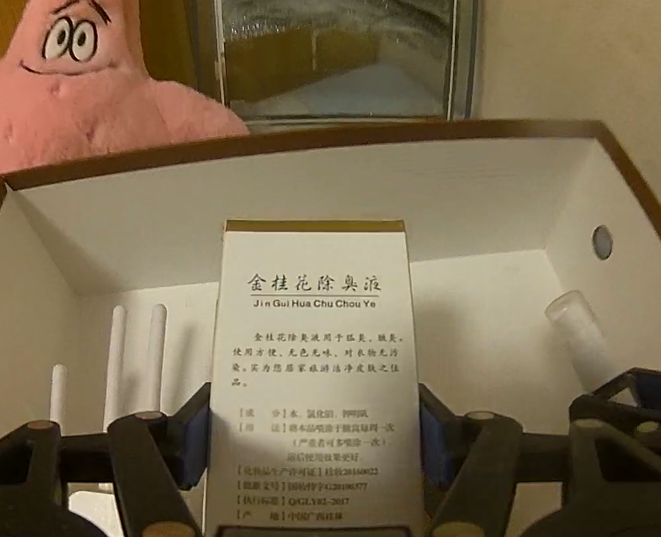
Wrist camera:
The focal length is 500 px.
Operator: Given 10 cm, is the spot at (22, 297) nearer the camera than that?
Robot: No.
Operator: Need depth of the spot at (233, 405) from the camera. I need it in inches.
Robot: 5.0 in.
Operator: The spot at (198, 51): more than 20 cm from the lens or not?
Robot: Yes.
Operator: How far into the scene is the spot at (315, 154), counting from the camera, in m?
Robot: 0.241 m.
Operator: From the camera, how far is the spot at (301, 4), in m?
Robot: 0.327 m.
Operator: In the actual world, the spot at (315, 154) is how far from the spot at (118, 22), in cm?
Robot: 16.4 cm.
